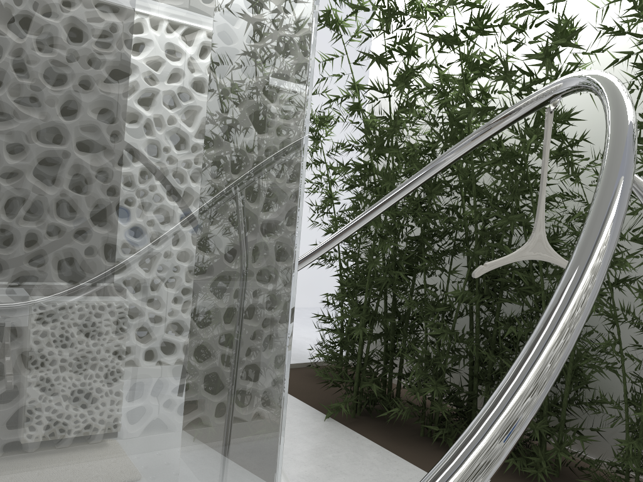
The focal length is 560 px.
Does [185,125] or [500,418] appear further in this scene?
[185,125]

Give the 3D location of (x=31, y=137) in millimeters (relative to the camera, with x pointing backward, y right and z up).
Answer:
(-1254, -654, 234)

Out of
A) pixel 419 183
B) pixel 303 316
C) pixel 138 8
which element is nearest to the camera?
pixel 138 8

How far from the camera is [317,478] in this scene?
3.20m

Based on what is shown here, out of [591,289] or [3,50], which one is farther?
[3,50]

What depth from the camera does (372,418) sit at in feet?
14.6

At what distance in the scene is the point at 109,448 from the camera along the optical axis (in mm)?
1395

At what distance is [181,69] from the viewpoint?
1436mm

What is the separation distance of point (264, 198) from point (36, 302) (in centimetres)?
64

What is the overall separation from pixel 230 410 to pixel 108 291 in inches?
19.2

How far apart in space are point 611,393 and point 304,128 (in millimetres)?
3242

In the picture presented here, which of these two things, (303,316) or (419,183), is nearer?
(419,183)

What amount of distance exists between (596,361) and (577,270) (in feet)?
8.82

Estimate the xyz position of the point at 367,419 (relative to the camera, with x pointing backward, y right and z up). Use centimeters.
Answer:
(-442, 37, -142)

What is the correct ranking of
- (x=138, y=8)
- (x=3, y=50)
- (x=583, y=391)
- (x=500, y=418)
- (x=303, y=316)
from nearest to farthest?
1. (x=500, y=418)
2. (x=3, y=50)
3. (x=138, y=8)
4. (x=583, y=391)
5. (x=303, y=316)

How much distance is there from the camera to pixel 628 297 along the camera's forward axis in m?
3.72

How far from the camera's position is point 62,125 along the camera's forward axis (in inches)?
50.7

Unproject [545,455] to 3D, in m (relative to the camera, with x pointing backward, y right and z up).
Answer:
(-3.46, 1.40, -1.33)

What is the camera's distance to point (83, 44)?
51.2 inches

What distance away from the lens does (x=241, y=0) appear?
1.52 meters

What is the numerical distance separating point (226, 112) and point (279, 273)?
482 millimetres

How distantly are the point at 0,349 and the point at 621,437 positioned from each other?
3.82 metres

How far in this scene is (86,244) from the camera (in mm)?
1333
